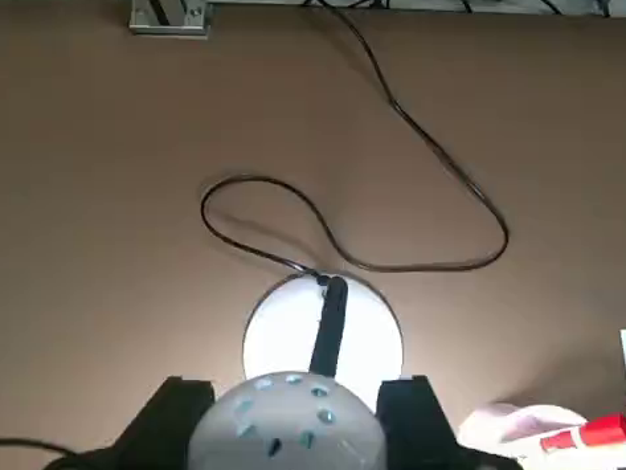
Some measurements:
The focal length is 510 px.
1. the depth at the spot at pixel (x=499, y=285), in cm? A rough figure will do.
47 cm
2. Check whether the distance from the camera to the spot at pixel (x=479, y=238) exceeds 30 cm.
yes
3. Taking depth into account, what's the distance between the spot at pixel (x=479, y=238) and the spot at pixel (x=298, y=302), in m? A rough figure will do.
0.18 m
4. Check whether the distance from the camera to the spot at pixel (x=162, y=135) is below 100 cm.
yes
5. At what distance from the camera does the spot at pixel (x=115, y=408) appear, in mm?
445 mm
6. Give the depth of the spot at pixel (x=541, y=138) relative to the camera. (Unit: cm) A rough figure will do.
51 cm
